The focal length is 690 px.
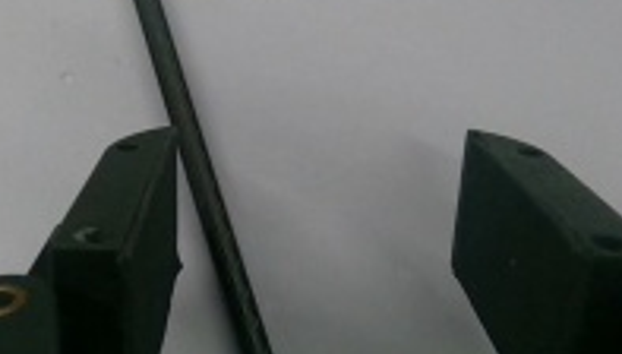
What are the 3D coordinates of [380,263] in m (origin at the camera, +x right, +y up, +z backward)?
(0.012, -0.015, -0.122)

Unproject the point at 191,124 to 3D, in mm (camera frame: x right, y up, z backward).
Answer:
(-23, 10, -129)

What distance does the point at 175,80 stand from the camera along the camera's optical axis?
0.433 feet

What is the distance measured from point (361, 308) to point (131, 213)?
0.186 feet

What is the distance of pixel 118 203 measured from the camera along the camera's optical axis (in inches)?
2.96

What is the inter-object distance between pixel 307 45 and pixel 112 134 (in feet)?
0.140

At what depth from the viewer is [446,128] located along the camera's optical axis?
133 mm

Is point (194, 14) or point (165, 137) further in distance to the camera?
point (194, 14)

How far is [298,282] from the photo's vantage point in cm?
12.0

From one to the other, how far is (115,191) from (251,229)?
0.047 meters

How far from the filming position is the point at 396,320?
0.119 m

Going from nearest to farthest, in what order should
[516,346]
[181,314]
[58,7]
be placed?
[516,346]
[181,314]
[58,7]

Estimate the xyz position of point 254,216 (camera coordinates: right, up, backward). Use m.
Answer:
(-0.010, -0.007, -0.124)

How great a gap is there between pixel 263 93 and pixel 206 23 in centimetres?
2.0

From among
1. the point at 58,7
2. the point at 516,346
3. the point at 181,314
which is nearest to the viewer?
the point at 516,346

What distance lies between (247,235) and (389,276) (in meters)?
0.026

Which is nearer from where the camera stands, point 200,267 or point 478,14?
point 200,267

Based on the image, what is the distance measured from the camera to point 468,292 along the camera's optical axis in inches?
4.37

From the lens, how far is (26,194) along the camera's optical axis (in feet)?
0.399

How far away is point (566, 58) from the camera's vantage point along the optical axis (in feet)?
0.462

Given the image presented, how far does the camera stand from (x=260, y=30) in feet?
0.454

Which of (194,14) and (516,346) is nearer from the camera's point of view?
(516,346)

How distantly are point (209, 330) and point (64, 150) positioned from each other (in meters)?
0.043
